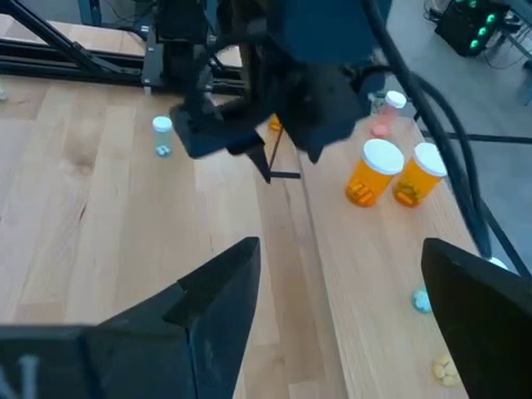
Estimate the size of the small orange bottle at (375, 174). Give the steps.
Actual size ~ 7.5 cm
Edge pixels: (362, 205), (389, 142)
Size in pixels = sqrt((389 - 362)**2 + (205 - 142)**2) = 69 px
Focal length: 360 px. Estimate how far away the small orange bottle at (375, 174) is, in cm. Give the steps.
Depth = focal length * actual size / size in pixels = 360 * 7.5 / 69 = 39.1 cm
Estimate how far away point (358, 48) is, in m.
0.20
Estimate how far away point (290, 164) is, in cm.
63.4
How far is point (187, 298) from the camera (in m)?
0.07
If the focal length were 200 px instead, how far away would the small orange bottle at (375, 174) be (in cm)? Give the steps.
Depth = focal length * actual size / size in pixels = 200 * 7.5 / 69 = 21.7 cm
